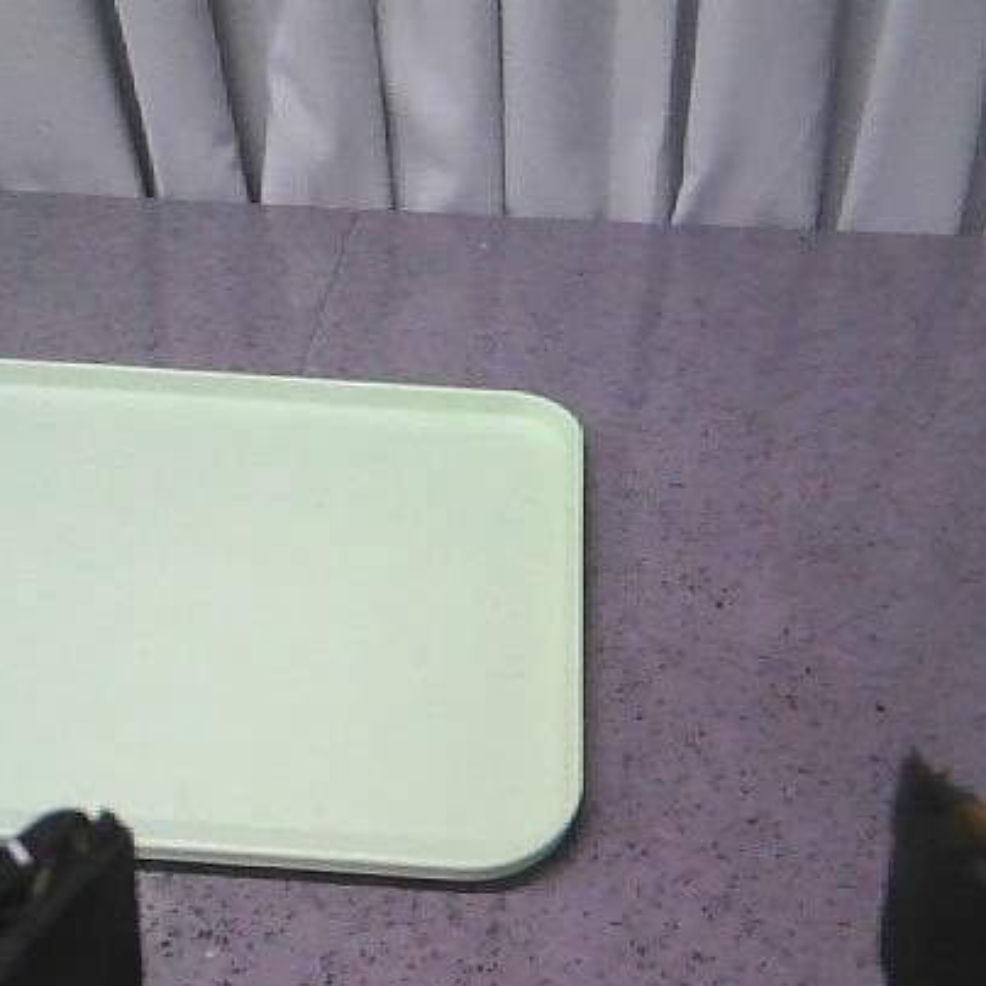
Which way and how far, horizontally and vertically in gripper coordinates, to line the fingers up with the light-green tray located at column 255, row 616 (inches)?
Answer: 3 in to the left / 4 in down
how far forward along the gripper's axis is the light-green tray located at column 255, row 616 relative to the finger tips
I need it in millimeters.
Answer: 299 mm
